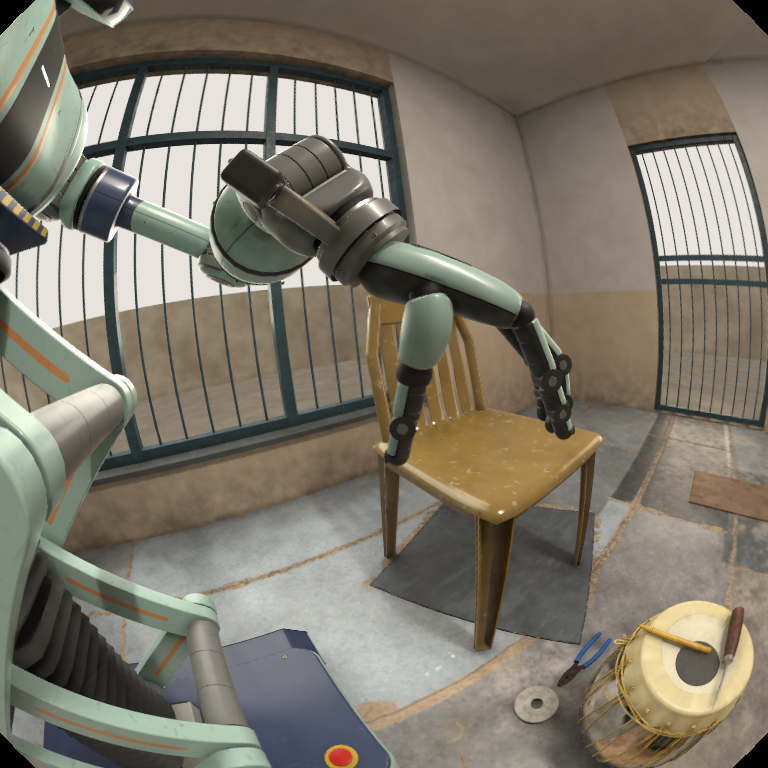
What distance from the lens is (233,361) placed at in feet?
18.322

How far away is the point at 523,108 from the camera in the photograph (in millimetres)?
1846

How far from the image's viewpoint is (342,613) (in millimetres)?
695

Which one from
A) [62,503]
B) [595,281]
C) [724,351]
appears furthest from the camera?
[724,351]

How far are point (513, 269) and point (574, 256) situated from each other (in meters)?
0.624

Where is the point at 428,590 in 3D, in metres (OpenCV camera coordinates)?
(0.128, 0.592, 0.755)

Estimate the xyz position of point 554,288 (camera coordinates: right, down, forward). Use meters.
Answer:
(1.446, -0.810, 2.296)

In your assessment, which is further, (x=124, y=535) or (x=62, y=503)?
(x=124, y=535)

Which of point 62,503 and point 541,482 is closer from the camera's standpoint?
point 62,503

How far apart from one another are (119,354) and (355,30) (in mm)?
2252

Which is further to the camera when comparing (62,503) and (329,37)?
(329,37)

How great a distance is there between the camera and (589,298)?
2.047 m

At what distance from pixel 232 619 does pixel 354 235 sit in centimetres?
98.9

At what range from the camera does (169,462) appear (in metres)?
1.008

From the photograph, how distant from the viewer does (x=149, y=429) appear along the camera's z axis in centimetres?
271.9

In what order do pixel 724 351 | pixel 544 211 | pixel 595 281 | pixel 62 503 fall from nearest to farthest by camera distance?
1. pixel 62 503
2. pixel 595 281
3. pixel 544 211
4. pixel 724 351

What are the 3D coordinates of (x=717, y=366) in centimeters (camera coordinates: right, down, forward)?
(500.0, -26.2, 275.2)

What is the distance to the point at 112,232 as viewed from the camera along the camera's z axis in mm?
304

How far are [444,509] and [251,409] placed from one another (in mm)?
2710

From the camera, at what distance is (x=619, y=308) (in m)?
1.848

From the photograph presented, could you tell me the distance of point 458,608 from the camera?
0.671 metres

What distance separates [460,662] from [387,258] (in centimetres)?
80.6

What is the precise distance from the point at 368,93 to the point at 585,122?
1.755 m
